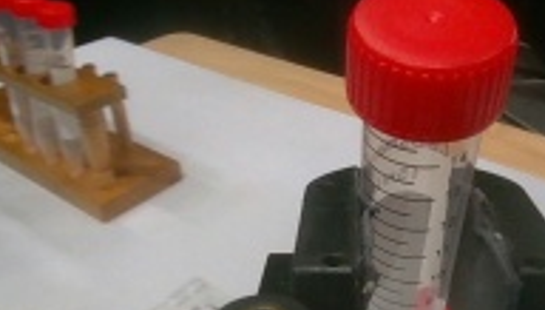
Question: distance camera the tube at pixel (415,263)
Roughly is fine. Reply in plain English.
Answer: From the lens, the tube at pixel (415,263) is about 8cm away.

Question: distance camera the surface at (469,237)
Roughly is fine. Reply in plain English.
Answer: From the lens, the surface at (469,237) is about 8cm away.

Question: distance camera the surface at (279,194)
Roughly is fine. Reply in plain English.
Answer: From the lens, the surface at (279,194) is about 43cm away.

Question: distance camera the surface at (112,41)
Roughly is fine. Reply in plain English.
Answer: From the lens, the surface at (112,41) is about 72cm away.

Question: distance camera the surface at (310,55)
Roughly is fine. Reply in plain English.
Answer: From the lens, the surface at (310,55) is about 176cm away.

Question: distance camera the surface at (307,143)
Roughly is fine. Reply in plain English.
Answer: From the lens, the surface at (307,143) is about 49cm away.

